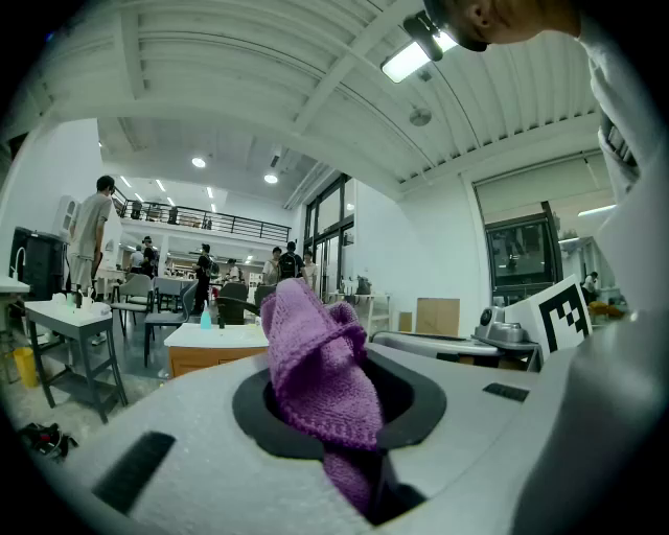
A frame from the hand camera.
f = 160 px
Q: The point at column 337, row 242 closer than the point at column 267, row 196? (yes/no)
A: Yes.
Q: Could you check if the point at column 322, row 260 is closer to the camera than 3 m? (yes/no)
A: No.
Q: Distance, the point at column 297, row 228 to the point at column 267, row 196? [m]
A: 1.97 m.
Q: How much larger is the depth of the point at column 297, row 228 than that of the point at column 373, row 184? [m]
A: 4.44 m.
